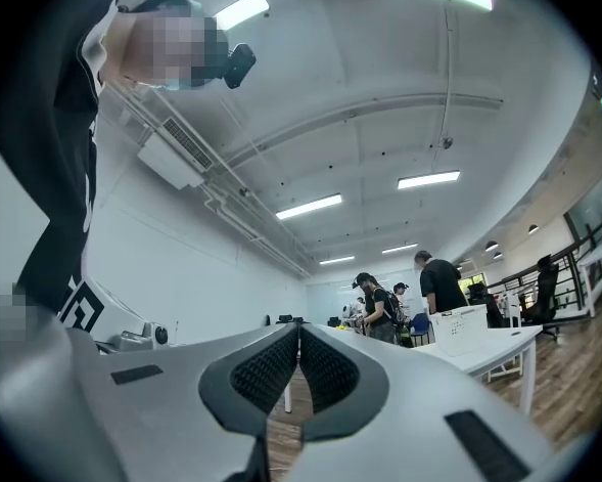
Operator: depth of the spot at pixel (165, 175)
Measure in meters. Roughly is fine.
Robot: 1.75 m
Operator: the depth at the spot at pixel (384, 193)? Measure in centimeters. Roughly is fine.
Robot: 352 cm
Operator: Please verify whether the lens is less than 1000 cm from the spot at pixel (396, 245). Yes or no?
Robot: yes
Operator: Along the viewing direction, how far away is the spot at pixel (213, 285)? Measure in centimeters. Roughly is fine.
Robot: 253 cm
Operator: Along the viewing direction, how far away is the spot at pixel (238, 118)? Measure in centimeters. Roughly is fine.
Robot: 173 cm
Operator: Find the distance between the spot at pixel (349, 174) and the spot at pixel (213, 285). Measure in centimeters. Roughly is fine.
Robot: 345 cm
